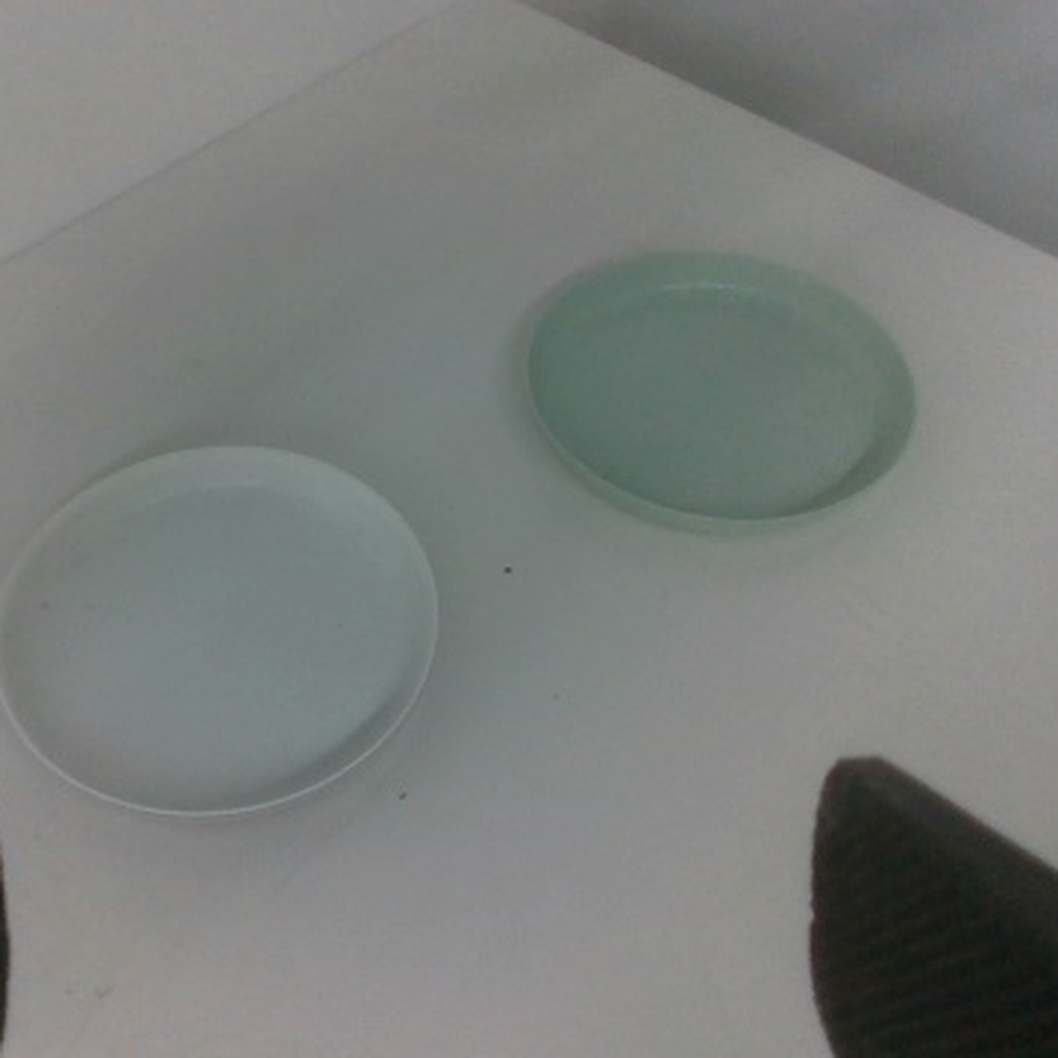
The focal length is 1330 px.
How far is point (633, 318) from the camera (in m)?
0.703
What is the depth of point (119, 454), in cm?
67.3
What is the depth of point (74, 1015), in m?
0.488
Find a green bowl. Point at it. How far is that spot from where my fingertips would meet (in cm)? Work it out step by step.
Where the fingertips would meet: at (405, 876), depth ≈ 11.9 cm
Green bowl: at (724, 395), depth ≈ 66.9 cm
Forward = object depth - fingertip depth = 66.9 - 11.9 = 55.0 cm
Right of the fingertips ≈ 17.9 cm
Down from the fingertips ≈ -9.9 cm
Total distance = √(forward² + right² + down²) = √(55.0² + 17.9² + (-9.9)²) = 58.7 cm
